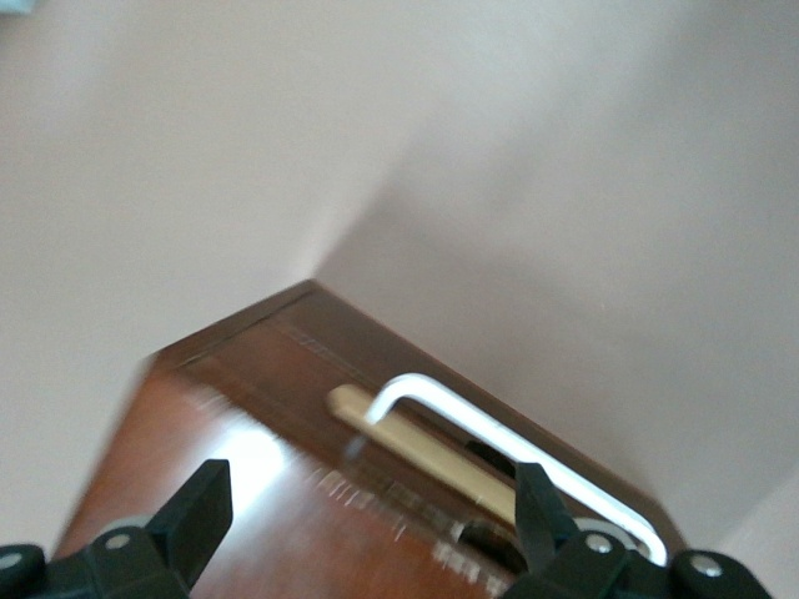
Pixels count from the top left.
The estimated depth of the white bar handle at (499, 437) from the camera is 9.4 in.
To center on the white bar handle at (499, 437), the arm must translate right.
